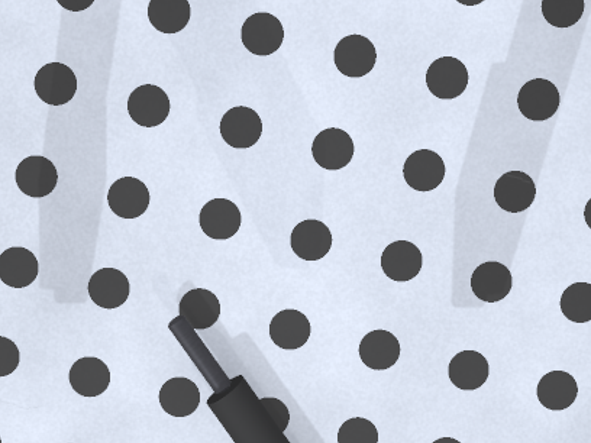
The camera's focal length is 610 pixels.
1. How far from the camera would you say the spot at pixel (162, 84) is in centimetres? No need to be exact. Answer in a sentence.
Seen from the camera, the spot at pixel (162, 84) lies at a depth of 13 centimetres.
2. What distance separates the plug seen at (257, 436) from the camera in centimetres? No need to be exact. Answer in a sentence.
The estimated depth of the plug seen at (257, 436) from the camera is 12 centimetres.
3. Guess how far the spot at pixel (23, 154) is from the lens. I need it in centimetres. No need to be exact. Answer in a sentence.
From where the picture was taken, the spot at pixel (23, 154) is about 13 centimetres away.
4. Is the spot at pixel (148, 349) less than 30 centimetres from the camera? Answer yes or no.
yes
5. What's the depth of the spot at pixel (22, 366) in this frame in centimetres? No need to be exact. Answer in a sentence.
Judging by eye, the spot at pixel (22, 366) is 13 centimetres from the camera.
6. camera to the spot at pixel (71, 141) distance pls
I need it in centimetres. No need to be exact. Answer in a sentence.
From where the picture was taken, the spot at pixel (71, 141) is about 13 centimetres away.
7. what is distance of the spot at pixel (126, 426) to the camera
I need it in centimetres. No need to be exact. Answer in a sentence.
Looking through the camera, the spot at pixel (126, 426) is about 13 centimetres away.
